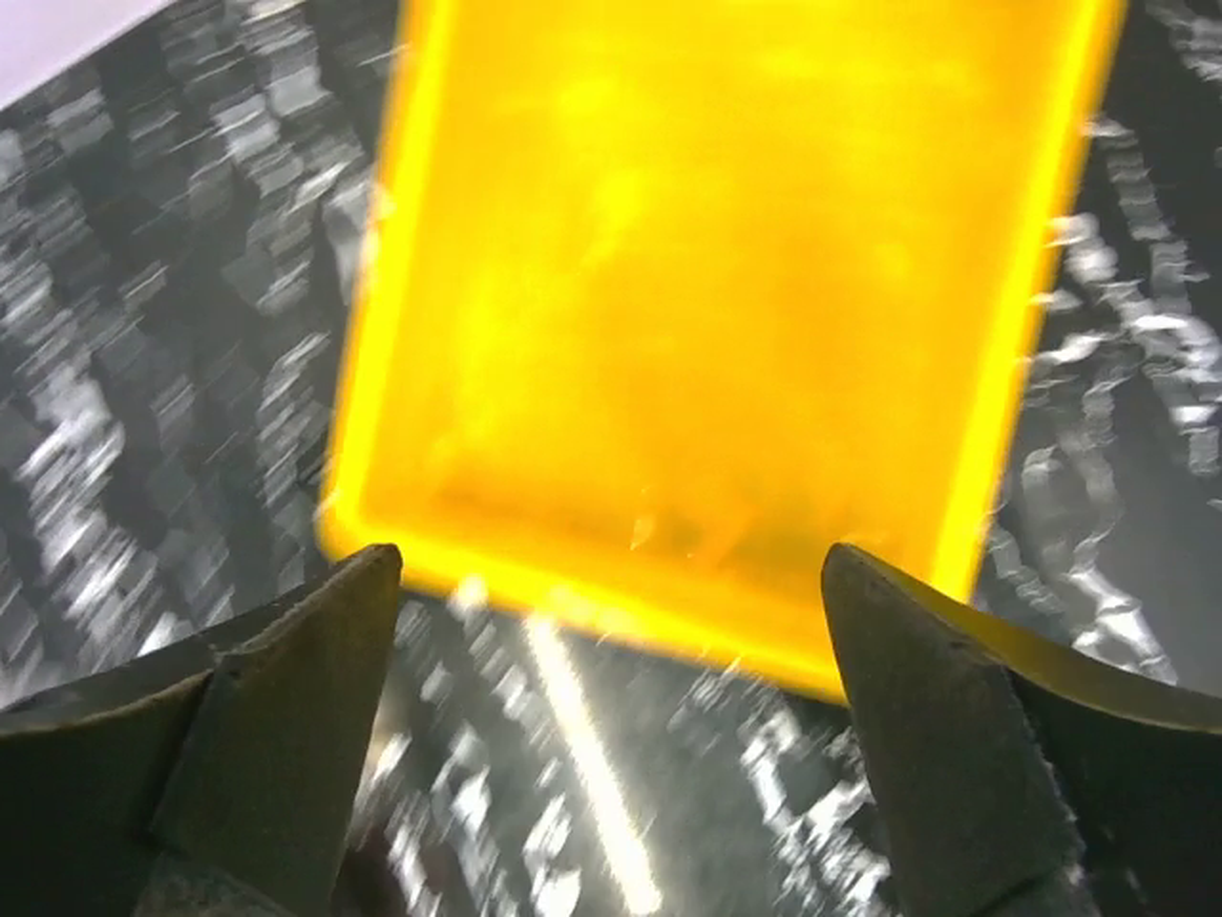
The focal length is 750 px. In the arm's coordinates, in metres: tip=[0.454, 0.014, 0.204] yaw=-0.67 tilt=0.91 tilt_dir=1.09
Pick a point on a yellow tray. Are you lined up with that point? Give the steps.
Yellow tray: at (707, 249)
Where the gripper would land if it went straight down: (718, 514)
Offset right in the image ≈ -0.003 m
Offset up in the image ≈ 0.116 m
Image right, in the arm's axes = (cos(yaw), sin(yaw)) = (cos(-0.67), sin(-0.67)) = (0.784, -0.621)
Image up, in the arm's axes = (-sin(yaw), cos(yaw)) = (0.621, 0.784)
Move = offset right · image right + offset up · image up = -0.003 · (0.784, -0.621) + 0.116 · (0.621, 0.784) = (0.070, 0.093) m
New position = tip + move = (0.454, 0.014) + (0.070, 0.093) = (0.524, 0.107) m
Distance to move = √(0.070² + 0.093²) = 0.116 m
Lined up (within 0.02 m)? 0.116 ≥ 0.02, so no
